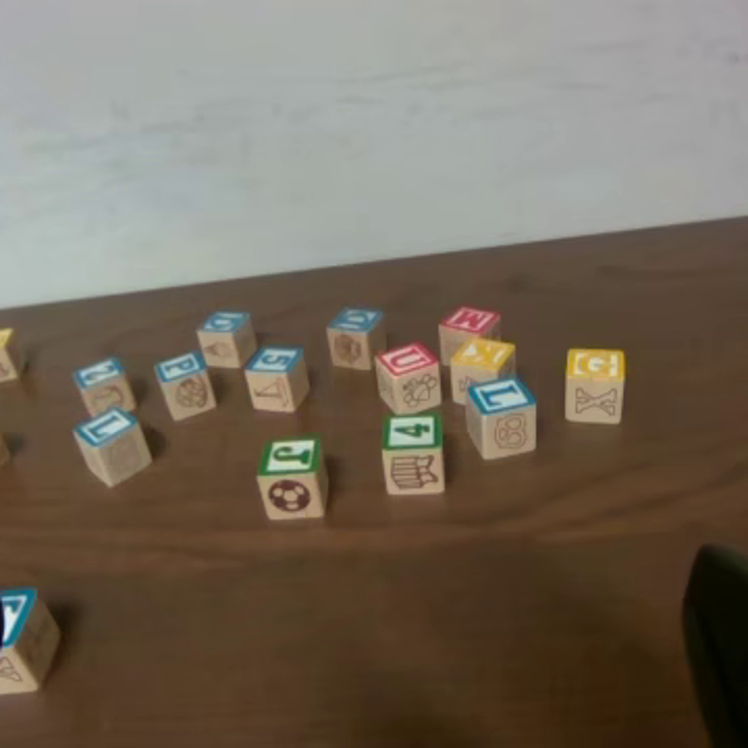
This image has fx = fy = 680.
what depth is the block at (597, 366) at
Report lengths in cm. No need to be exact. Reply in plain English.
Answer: In camera coordinates, the block at (597, 366) has a depth of 37 cm.
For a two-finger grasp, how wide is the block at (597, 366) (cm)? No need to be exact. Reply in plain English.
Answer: The block at (597, 366) is roughly 3 cm across.
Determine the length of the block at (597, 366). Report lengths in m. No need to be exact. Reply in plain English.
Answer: A ruler laid along the block at (597, 366) would read about 0.04 m.
